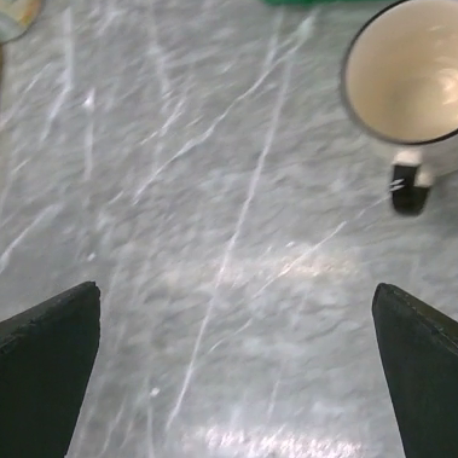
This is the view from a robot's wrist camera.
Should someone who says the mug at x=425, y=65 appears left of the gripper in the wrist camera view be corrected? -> yes
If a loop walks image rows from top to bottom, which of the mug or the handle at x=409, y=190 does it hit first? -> the mug
